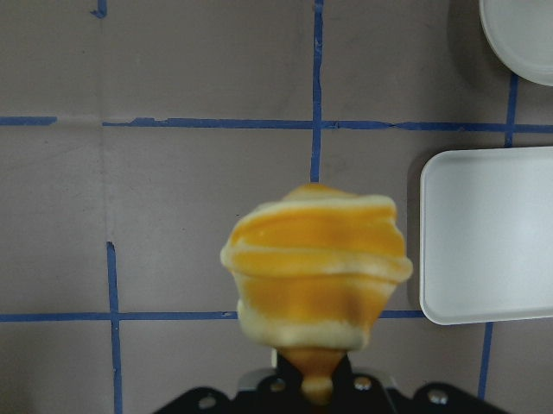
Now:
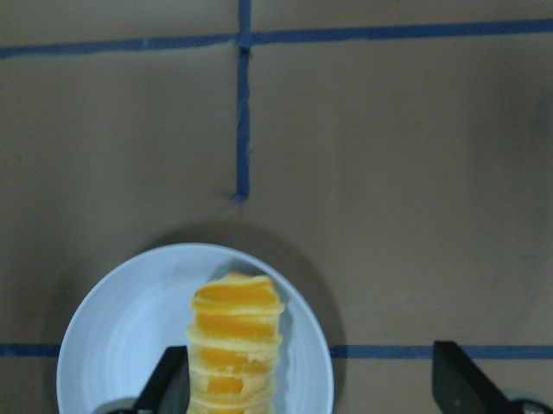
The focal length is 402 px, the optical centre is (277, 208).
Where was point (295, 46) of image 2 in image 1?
out of view
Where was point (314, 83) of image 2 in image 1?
out of view
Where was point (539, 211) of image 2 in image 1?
[298, 34]
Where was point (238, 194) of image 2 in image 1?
[99, 12]
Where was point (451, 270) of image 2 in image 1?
[242, 71]
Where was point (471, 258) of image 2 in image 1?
[254, 64]
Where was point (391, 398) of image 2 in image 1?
[204, 154]
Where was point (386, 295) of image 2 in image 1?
[200, 86]
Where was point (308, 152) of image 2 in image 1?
out of view
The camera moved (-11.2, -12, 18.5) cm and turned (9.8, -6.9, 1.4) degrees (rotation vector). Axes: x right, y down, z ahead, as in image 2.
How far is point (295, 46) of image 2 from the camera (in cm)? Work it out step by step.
Same point in image 1: out of view, so can't triangulate
Depth by eye ~ 29.8 cm
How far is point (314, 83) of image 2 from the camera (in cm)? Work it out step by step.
Same point in image 1: out of view, so can't triangulate
Depth by eye ~ 29.8 cm
